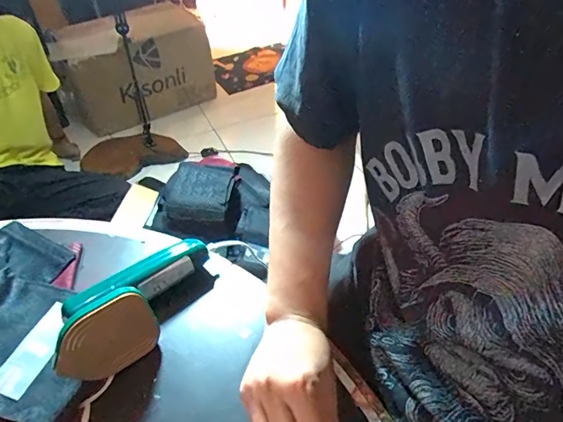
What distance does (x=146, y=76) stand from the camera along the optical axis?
5.223 feet

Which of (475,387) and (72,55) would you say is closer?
(475,387)

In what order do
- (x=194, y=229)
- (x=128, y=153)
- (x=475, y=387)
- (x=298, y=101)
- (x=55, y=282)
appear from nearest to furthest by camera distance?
1. (x=475, y=387)
2. (x=298, y=101)
3. (x=55, y=282)
4. (x=194, y=229)
5. (x=128, y=153)

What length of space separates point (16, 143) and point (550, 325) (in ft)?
4.50

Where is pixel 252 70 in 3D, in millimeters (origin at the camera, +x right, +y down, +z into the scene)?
(-142, -688, 2041)

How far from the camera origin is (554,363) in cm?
25.2

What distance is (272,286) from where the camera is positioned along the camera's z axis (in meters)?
0.40

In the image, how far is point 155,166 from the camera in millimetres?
1515

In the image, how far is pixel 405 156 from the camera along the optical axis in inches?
12.11

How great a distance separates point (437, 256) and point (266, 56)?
6.436ft

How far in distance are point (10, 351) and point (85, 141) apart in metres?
1.40

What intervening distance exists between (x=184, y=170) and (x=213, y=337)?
1.960ft

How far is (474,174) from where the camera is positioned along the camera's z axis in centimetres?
24.9

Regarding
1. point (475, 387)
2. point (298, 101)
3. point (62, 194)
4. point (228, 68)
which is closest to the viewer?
point (475, 387)

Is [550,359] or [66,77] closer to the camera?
[550,359]

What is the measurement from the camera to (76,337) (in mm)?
385

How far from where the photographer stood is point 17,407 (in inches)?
15.86

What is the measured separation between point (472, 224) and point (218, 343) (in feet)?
0.97

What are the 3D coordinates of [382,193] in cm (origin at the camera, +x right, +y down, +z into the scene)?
(8.4, -1.4, 35.0)

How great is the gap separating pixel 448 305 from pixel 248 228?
64.2cm

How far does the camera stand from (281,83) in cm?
40.5

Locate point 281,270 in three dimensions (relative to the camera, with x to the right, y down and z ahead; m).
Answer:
(0.000, 0.058, 0.405)

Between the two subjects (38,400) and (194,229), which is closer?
(38,400)
